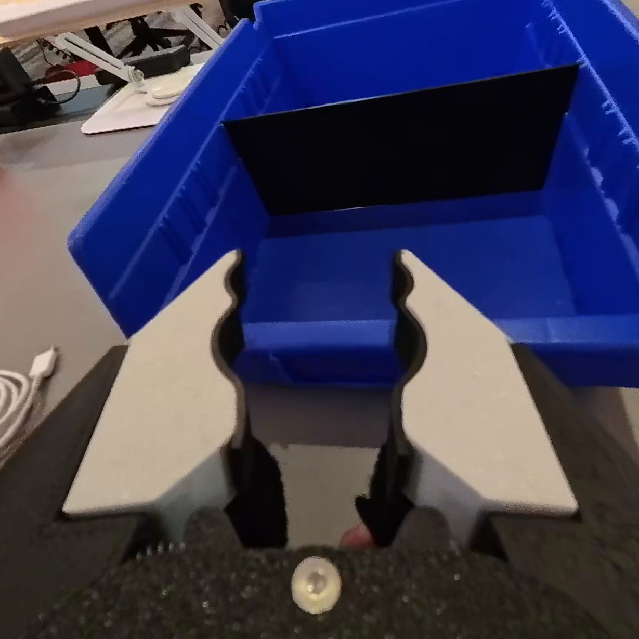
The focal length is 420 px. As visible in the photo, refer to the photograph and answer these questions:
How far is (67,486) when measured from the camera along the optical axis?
0.218 feet

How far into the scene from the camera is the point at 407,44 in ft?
1.03

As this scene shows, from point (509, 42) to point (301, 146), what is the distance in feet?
0.63

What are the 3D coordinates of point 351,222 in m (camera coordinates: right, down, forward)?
(0.023, -0.067, 0.282)

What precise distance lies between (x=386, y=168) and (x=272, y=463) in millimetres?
184

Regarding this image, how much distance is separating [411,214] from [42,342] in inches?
10.22

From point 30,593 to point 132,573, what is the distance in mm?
14

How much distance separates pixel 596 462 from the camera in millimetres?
68

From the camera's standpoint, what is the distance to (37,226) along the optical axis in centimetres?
38.8

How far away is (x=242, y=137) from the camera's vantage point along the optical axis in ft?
0.83

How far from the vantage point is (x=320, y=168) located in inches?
10.43

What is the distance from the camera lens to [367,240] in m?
0.27

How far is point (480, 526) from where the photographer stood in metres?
0.07

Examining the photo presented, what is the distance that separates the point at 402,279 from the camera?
0.404ft

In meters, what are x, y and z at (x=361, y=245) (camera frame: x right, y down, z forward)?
(0.028, -0.048, 0.266)

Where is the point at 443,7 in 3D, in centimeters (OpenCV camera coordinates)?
(9.3, -23.1, 29.4)
